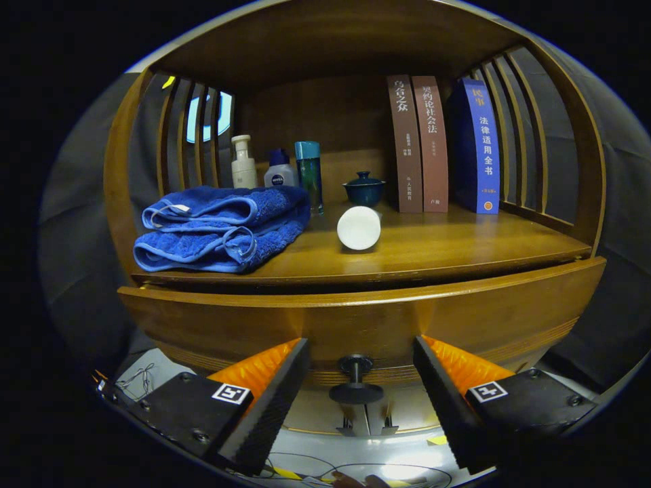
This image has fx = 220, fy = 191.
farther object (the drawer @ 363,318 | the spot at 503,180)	The spot at 503,180.
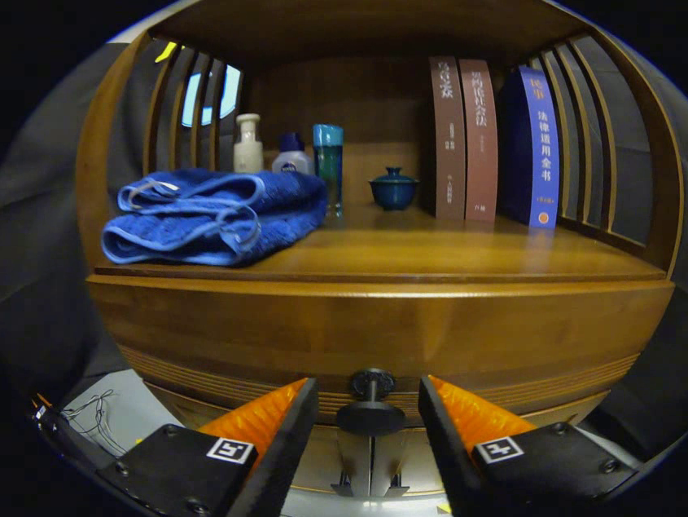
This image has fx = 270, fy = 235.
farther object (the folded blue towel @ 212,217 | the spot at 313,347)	The folded blue towel @ 212,217.
